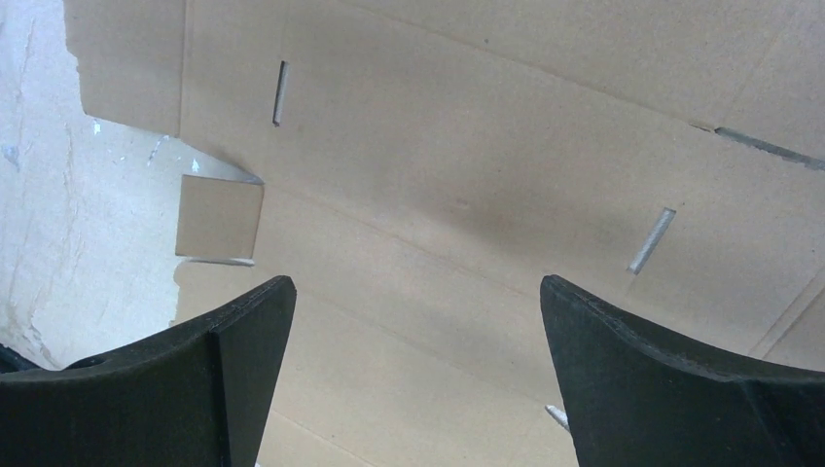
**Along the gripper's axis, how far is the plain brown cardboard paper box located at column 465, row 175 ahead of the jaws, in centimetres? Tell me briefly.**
5.7cm along the approach axis.

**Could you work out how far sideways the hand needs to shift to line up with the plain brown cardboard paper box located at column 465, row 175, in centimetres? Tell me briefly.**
Roughly 2.1cm to the right.

